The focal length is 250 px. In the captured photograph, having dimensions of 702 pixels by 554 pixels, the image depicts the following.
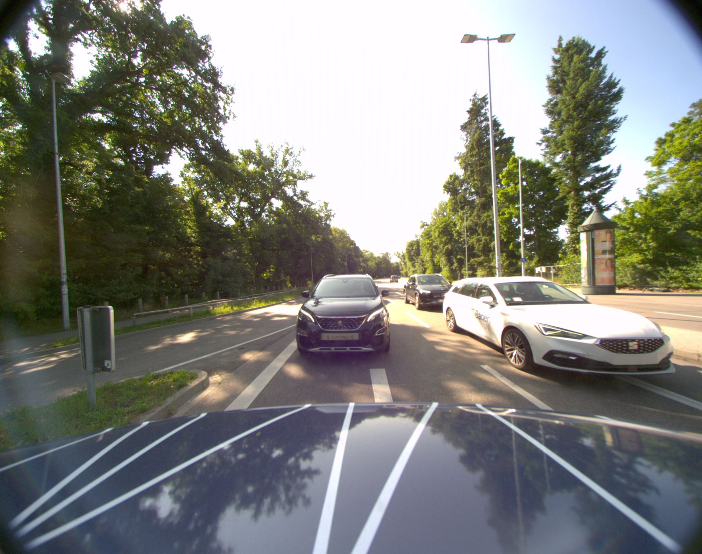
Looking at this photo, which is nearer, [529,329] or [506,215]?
[529,329]

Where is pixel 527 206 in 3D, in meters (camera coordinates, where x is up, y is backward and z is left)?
(9.22, -31.14, -22.17)

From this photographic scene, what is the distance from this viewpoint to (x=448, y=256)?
5088cm

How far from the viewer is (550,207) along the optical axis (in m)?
28.3

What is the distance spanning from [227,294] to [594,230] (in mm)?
26484

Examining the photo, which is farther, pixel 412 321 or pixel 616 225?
pixel 616 225

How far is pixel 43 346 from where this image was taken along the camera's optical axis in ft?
25.0

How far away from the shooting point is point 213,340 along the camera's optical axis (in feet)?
24.4

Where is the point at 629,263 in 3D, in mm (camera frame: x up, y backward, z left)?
(1120, -17259, -19400)

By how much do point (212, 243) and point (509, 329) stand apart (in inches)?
925

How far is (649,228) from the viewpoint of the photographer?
52.0 ft

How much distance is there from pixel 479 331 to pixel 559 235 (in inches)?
1458

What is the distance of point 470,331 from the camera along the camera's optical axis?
17.2 feet

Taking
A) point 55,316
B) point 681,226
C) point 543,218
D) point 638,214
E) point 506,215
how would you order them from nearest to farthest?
1. point 55,316
2. point 681,226
3. point 638,214
4. point 543,218
5. point 506,215

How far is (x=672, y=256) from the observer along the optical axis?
15090 millimetres

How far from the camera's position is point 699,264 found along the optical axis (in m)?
14.1

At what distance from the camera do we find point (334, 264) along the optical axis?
5545 centimetres

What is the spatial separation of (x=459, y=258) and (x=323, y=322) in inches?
1926

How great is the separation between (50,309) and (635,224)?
1232 inches

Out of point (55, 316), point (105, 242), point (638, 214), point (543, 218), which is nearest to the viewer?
point (55, 316)

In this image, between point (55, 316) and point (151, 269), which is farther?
point (151, 269)

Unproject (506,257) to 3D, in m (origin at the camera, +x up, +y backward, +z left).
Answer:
(3.07, -33.34, -20.81)

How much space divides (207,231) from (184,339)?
1894cm
